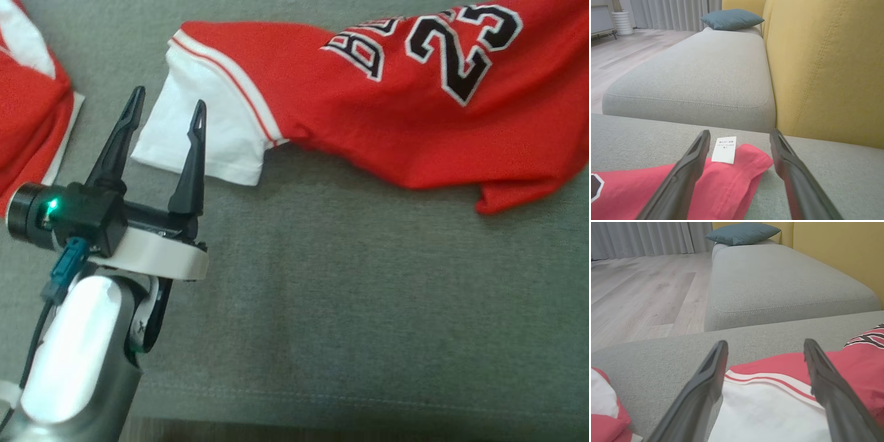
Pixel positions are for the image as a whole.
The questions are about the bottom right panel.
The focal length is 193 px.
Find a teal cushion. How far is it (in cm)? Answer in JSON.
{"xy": [742, 232], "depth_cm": 150.6}
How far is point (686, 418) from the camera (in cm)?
6.4
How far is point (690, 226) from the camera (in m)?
3.183
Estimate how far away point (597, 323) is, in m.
1.191
